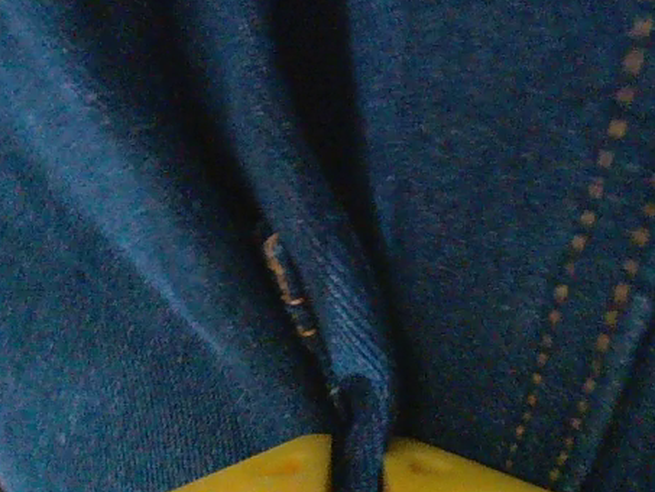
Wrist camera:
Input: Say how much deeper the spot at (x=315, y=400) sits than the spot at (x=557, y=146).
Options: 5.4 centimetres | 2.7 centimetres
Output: 2.7 centimetres
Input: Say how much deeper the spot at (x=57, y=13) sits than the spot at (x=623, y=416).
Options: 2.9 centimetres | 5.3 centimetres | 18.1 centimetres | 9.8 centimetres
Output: 2.9 centimetres
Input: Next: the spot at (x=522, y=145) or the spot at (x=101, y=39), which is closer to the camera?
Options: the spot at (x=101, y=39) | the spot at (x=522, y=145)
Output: the spot at (x=522, y=145)
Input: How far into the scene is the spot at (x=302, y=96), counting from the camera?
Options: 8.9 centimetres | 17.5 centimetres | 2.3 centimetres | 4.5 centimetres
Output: 8.9 centimetres
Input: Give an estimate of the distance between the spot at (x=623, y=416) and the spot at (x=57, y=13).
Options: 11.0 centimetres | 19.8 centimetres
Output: 11.0 centimetres
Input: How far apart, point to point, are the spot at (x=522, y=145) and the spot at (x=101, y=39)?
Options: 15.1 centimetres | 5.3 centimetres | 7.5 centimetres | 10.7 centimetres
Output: 7.5 centimetres
